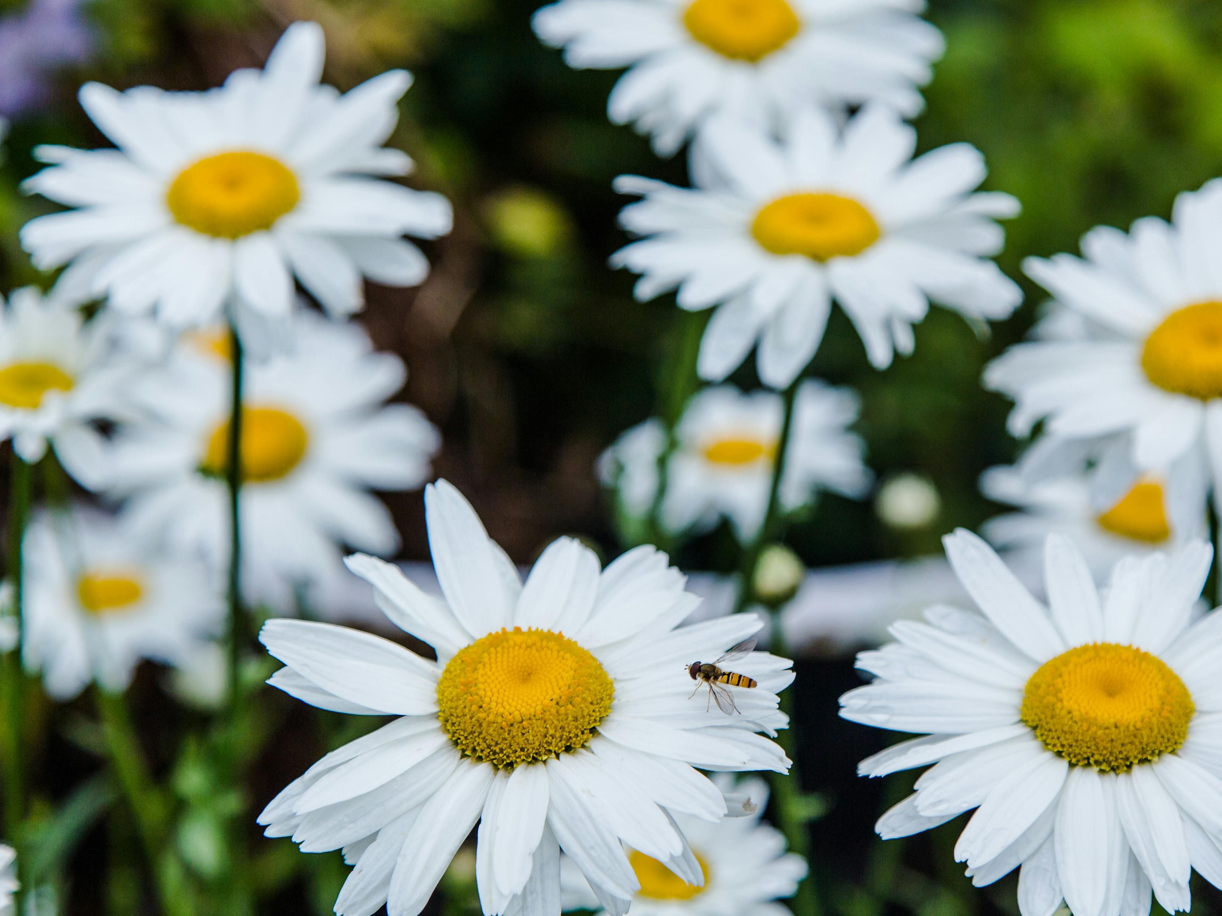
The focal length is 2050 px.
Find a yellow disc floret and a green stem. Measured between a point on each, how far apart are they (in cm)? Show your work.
Yellow disc floret: at (522, 698), depth ~ 26.3 cm
Green stem: at (234, 527), depth ~ 33.0 cm
Offset across the image ~ 5.6 cm
Depth offset = 33.0 - 26.3 = 6.7 cm
Straight-line distance = sqrt(offset across the image**2 + depth offset**2) = sqrt(5.6**2 + 6.7**2) = 8.7 cm
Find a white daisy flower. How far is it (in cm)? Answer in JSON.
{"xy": [518, 726], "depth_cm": 26.2}
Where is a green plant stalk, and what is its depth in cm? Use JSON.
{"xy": [153, 836], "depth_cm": 40.3}
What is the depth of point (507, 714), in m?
0.262
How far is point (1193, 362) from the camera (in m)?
0.336
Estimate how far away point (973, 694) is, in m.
0.280
